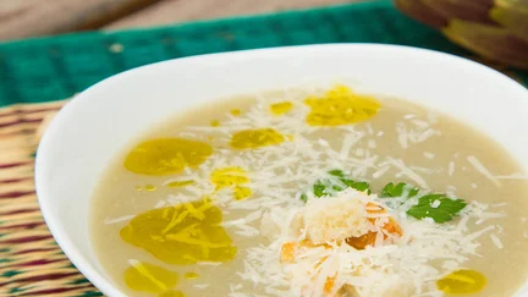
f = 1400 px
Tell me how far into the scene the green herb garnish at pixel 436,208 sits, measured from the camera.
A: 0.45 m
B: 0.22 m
A
